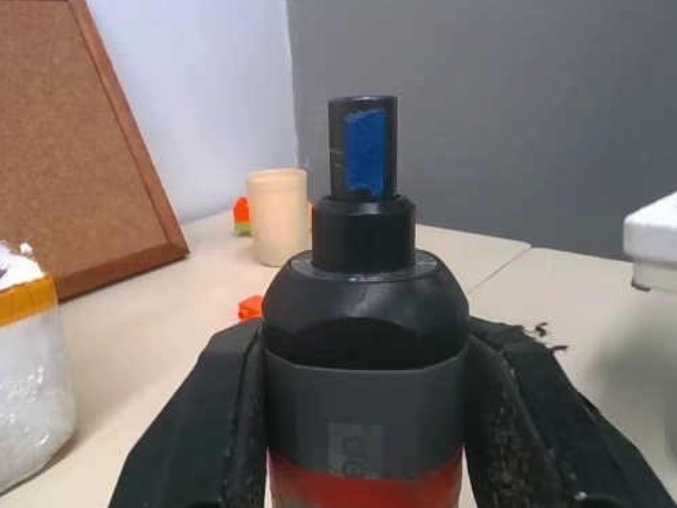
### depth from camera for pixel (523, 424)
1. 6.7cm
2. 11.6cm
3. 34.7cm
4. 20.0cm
1

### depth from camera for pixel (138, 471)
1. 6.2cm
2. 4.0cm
1

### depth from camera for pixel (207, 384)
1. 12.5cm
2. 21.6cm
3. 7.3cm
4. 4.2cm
3

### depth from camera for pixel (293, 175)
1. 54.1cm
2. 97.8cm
1

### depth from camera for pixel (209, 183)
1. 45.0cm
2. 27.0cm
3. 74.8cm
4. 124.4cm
3

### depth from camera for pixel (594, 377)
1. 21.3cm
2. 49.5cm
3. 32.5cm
3

